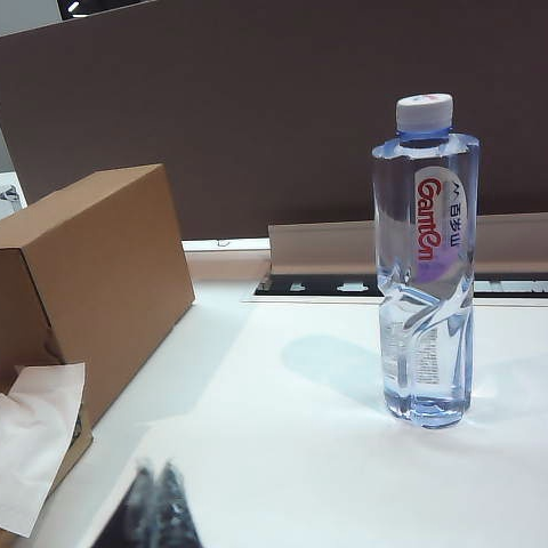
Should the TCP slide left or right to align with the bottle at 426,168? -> Right.
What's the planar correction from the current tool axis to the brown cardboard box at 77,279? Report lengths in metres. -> Left: 0.106 metres, down: 0.147 metres.
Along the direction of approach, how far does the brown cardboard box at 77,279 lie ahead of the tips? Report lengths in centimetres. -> 29.8 centimetres.
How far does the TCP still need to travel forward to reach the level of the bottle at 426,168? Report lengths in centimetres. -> 23.2 centimetres.
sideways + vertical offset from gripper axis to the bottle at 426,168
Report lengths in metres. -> Right: 0.131 metres, down: 0.026 metres.
